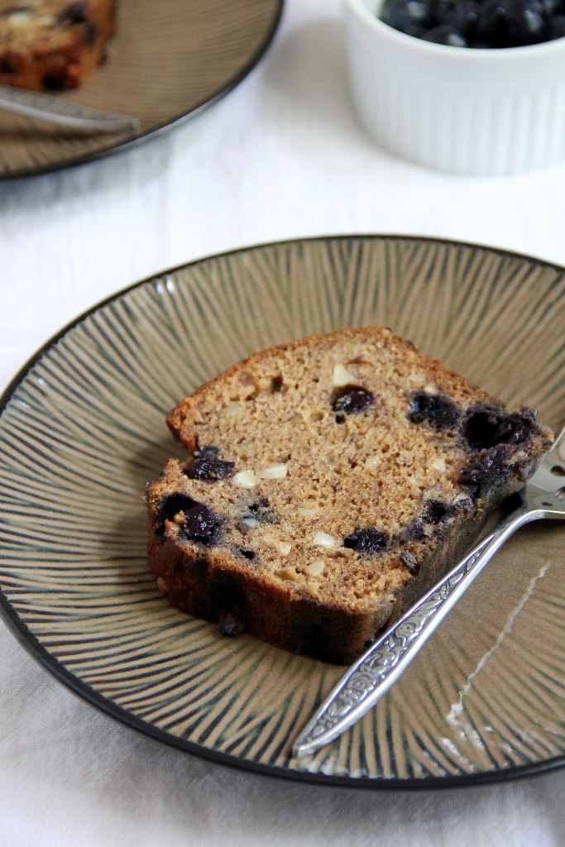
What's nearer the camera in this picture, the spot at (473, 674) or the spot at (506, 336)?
the spot at (473, 674)
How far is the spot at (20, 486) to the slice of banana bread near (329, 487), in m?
0.076 metres
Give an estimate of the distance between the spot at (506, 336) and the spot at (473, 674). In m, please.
0.115 metres
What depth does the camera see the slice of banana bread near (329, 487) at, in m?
0.368 metres
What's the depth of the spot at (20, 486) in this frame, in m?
0.375 metres
